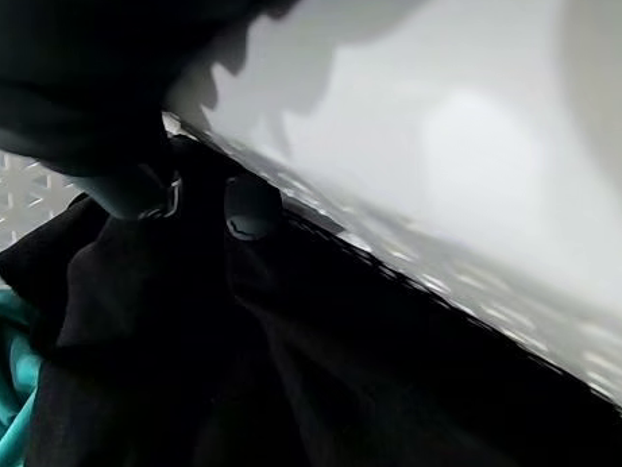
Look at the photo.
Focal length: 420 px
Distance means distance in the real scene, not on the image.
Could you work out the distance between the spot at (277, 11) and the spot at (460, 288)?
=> 5.7 centimetres
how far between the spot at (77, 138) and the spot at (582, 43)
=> 7.6 centimetres
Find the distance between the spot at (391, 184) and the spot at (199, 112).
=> 4.1 centimetres
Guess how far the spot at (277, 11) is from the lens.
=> 6.1 centimetres
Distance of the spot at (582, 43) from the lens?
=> 3.9 centimetres
